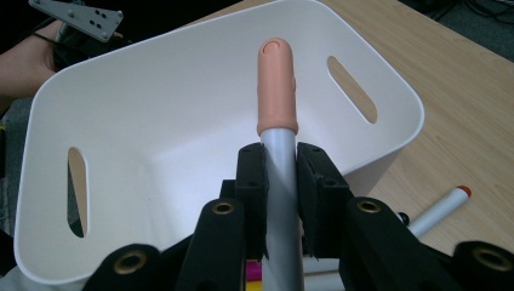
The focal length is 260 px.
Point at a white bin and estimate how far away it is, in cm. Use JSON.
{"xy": [38, 121], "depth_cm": 20.7}
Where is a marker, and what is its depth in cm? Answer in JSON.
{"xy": [277, 115], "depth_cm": 10.7}
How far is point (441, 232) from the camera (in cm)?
26.2
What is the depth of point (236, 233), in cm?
6.1
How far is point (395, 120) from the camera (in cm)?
19.6
